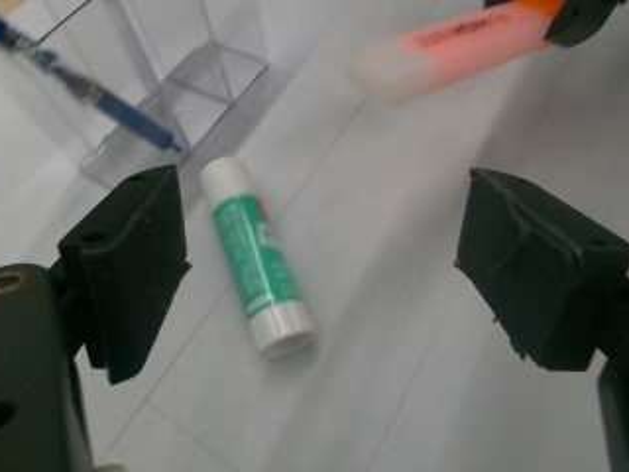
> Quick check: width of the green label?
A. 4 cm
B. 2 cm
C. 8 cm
B
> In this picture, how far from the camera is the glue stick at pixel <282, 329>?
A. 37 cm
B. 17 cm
B
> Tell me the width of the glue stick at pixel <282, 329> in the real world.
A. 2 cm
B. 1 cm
A
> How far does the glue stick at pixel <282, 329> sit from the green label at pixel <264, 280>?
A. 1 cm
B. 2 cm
B
